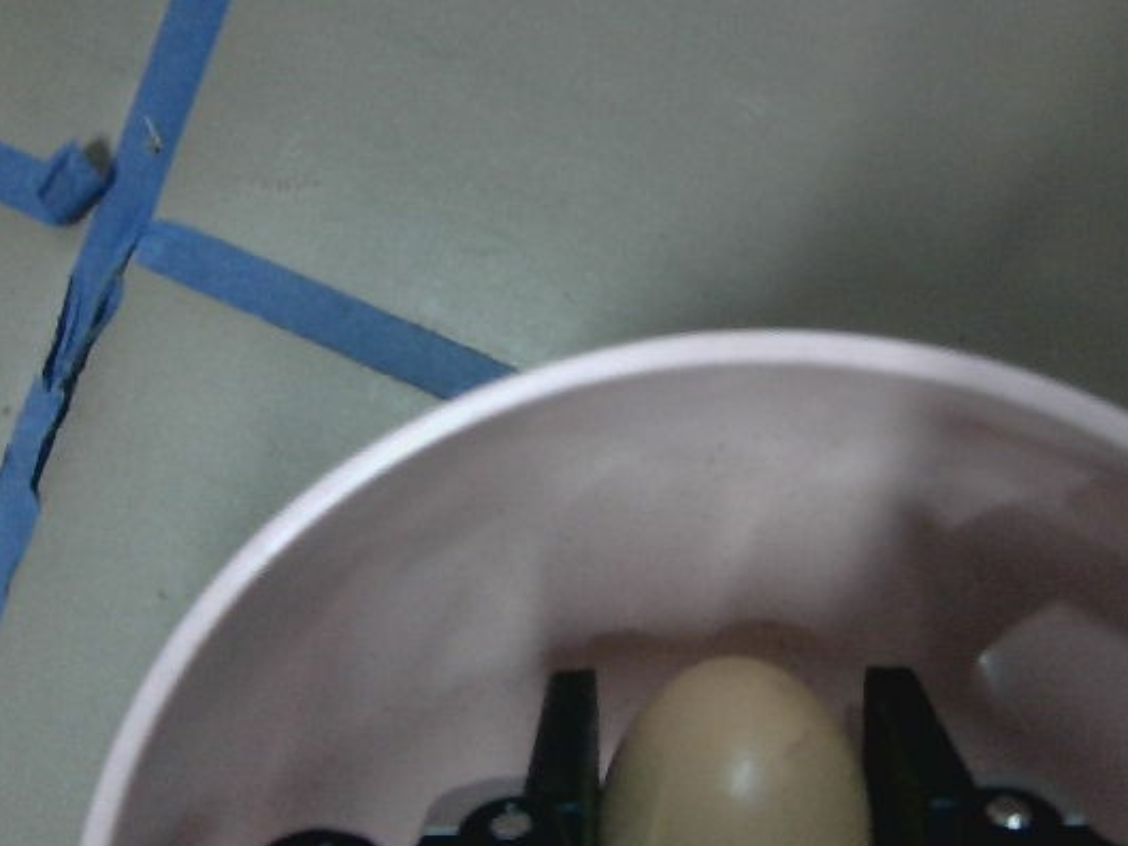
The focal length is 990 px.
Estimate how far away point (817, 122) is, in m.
0.16
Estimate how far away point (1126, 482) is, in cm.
13.5
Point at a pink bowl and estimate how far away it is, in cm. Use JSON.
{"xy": [713, 482], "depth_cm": 14.2}
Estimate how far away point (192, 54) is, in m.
0.17
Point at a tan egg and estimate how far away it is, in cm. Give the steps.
Pixel: (734, 781)
Endpoints: (613, 771), (862, 771)
Size in the image = 862 − 613 = 249 px
True size ≈ 3.5 cm
Distance = focal length × true size / size in the image = 990 × 3.5 / 249 = 13.9 cm
